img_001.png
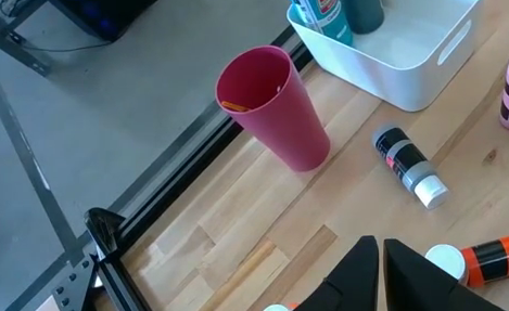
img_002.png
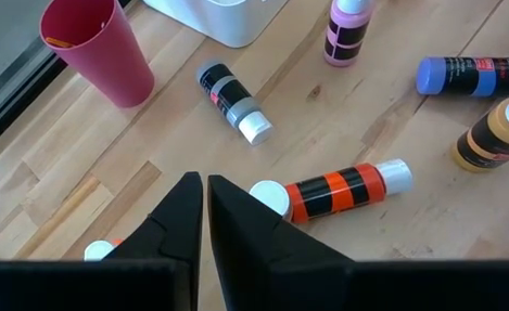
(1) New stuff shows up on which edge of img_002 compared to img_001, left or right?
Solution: right
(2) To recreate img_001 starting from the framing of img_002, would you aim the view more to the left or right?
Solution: left
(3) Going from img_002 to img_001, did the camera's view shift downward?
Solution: no
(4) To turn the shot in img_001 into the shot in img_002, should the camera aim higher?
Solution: no
